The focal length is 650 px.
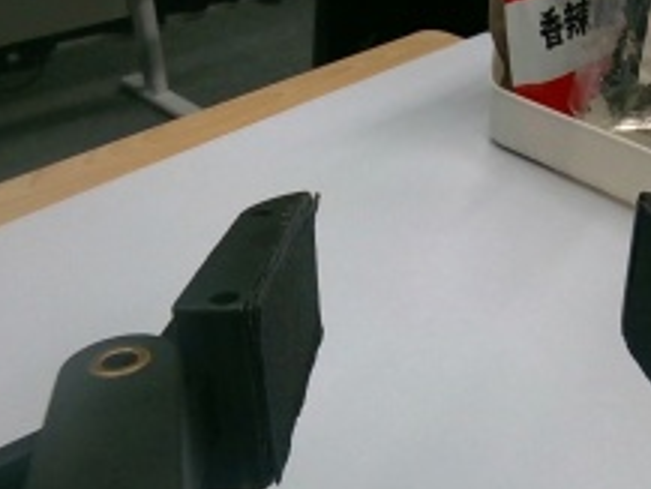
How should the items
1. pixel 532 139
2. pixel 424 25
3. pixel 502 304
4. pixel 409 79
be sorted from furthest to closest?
pixel 424 25 > pixel 409 79 > pixel 532 139 > pixel 502 304

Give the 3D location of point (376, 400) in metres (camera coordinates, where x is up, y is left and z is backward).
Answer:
(-0.073, -0.024, -0.301)

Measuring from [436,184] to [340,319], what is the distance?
15.3cm

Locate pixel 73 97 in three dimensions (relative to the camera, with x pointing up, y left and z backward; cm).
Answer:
(42.7, 72.2, -206.9)

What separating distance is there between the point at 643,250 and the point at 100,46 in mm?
2507

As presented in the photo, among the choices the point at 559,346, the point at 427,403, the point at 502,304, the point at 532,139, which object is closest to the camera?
the point at 427,403

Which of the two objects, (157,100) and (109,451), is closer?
(109,451)

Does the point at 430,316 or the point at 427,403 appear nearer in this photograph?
the point at 427,403

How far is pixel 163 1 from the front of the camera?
2482 millimetres

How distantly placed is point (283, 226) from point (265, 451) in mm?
33

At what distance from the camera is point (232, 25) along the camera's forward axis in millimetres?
2546

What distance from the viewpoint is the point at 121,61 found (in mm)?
2286

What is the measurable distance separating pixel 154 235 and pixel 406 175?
0.173m

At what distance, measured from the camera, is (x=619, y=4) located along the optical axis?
0.403 meters

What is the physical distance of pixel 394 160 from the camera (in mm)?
481

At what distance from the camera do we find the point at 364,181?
458 mm

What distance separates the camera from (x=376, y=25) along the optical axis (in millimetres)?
1584

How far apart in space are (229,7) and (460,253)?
8.256 feet

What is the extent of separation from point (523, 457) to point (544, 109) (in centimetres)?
26.1

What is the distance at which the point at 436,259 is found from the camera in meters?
0.388

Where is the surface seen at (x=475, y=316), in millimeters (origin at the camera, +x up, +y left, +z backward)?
(-39, -82, -347)

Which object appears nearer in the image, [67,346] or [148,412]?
[148,412]

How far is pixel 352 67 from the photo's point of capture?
0.656 m
